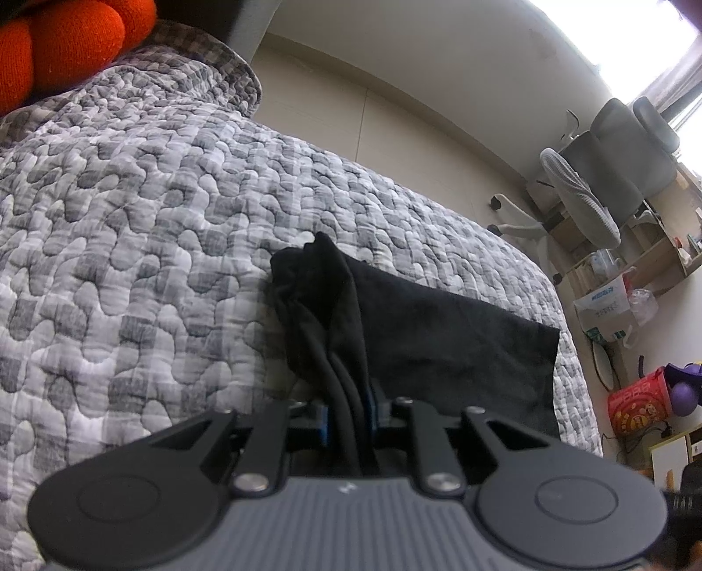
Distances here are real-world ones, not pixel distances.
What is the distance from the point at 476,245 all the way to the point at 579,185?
1.04m

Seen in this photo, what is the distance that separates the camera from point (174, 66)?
268mm

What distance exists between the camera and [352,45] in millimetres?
1413

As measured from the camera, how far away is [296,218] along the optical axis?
22.1cm

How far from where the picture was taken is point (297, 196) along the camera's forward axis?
23.4 cm

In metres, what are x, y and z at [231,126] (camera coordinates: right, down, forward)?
(-0.103, -0.163, 0.247)

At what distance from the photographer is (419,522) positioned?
48mm

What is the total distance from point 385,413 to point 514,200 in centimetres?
210.7

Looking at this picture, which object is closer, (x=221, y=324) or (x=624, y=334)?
(x=221, y=324)

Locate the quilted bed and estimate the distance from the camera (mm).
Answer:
(131,228), 152 mm

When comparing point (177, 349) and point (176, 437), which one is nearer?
point (176, 437)

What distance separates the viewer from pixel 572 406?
0.28 metres

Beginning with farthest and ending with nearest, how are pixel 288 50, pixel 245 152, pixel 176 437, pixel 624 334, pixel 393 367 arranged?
1. pixel 288 50
2. pixel 624 334
3. pixel 245 152
4. pixel 393 367
5. pixel 176 437

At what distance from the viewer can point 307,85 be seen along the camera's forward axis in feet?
4.31

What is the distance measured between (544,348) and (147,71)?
0.50 m

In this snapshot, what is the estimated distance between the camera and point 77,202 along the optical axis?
0.451ft

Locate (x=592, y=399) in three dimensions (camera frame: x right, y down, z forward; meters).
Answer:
(1.139, 0.420, 1.162)

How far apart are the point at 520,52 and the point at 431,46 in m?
0.54
